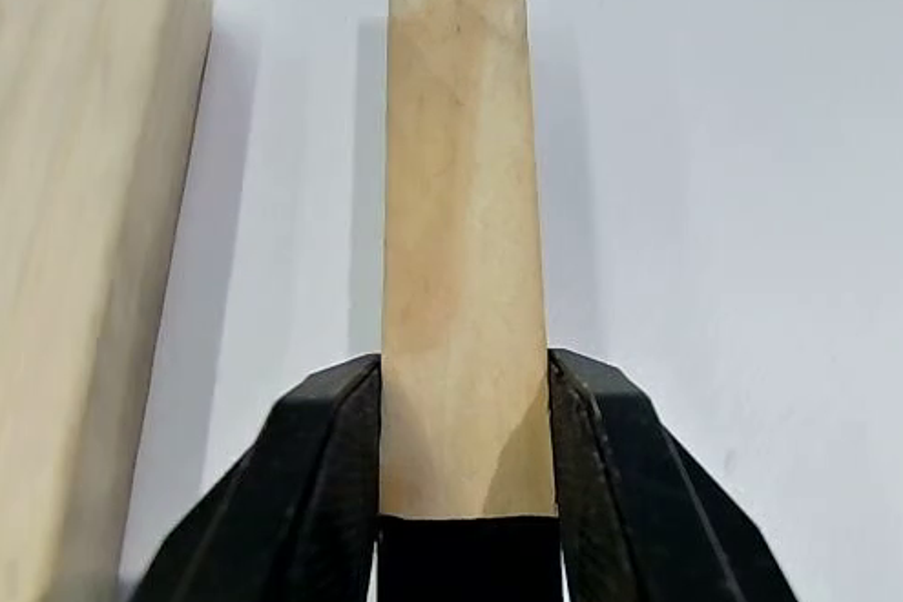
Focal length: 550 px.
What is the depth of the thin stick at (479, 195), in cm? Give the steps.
Real span: about 3.0 cm
Opposite edges: (385, 195), (537, 195)
Apparent span = 537 - 385 = 152 px
Distance = focal length * real span / apparent span = 550 * 3.0 / 152 = 10.9 cm
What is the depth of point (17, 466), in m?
0.10
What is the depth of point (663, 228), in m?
0.14
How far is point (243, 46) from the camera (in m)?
0.15
